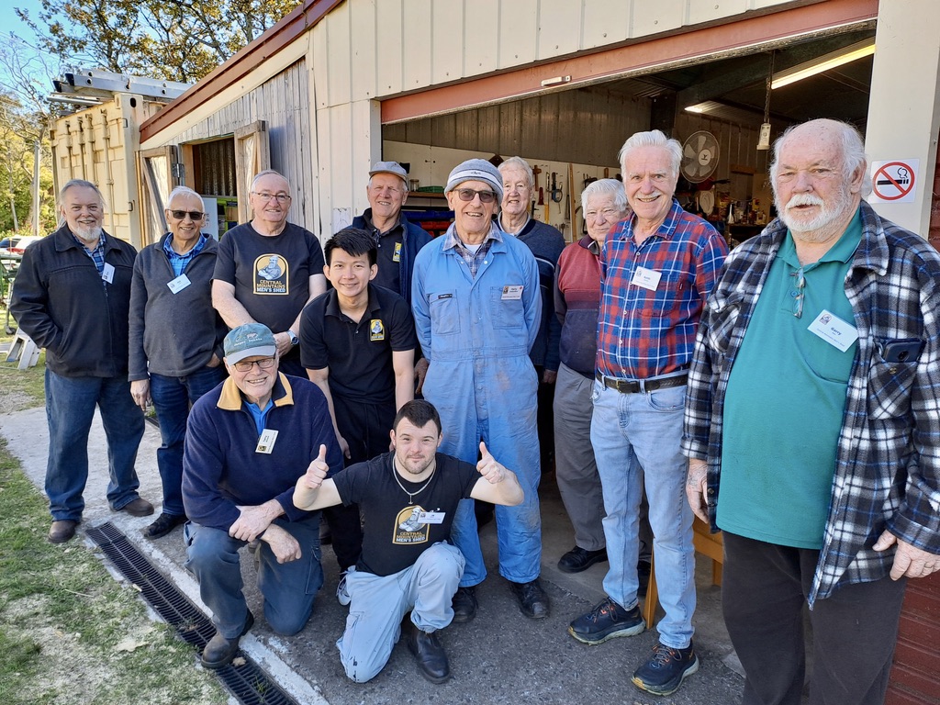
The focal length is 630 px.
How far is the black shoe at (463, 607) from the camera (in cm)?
277.7
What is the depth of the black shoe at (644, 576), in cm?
301.4
